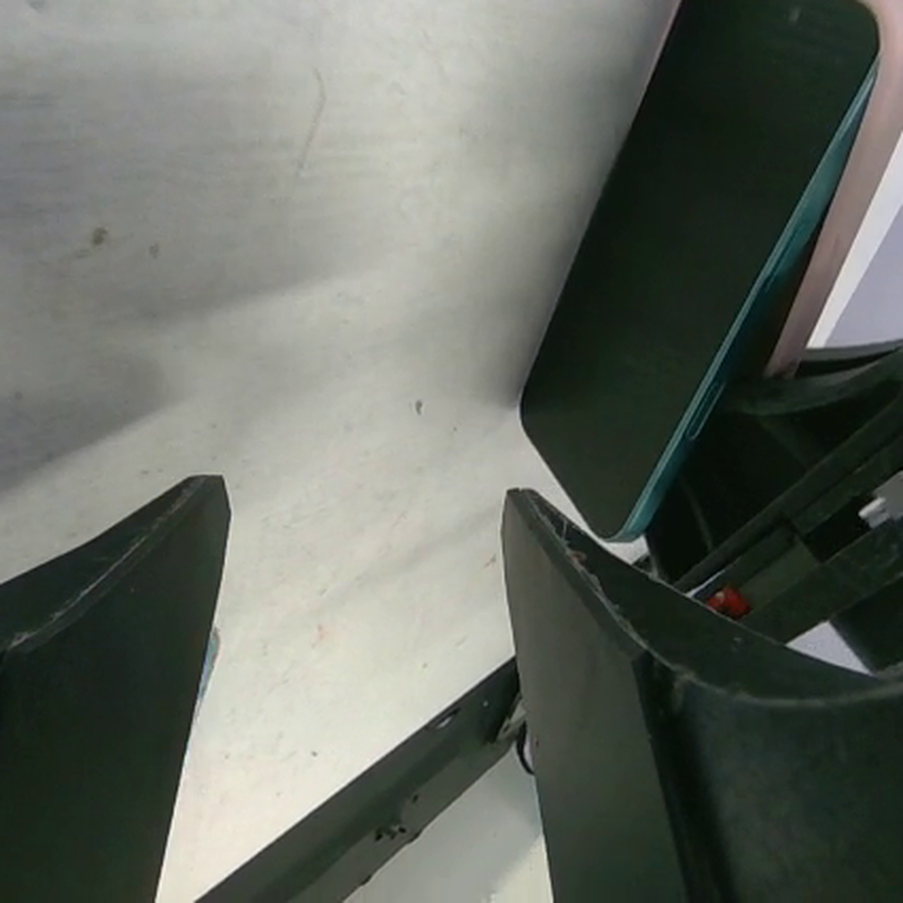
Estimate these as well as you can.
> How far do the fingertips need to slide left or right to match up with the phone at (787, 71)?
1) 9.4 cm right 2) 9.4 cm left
1
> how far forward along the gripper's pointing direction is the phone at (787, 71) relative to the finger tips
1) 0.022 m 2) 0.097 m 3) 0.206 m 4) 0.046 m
2
